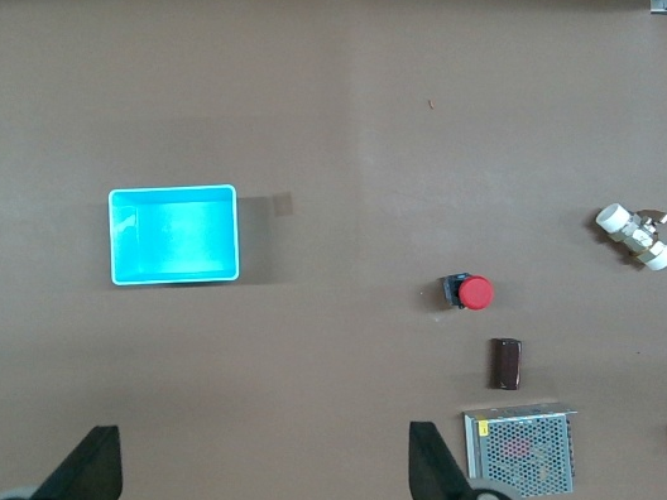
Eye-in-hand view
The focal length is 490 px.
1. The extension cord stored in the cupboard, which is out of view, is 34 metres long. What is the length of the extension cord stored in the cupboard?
The extension cord is 34 metres long.
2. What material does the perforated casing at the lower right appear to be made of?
Metal
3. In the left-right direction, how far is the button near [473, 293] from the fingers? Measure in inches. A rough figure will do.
Right by 8 in
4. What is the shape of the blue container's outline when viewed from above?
The blue container has a rectangular outline with rounded corners.
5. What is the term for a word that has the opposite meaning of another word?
A word with the opposite meaning of another is called an antonym.
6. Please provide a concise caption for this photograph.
Several objects rest on a plain brownish surface, viewed from above a robotic gripper.
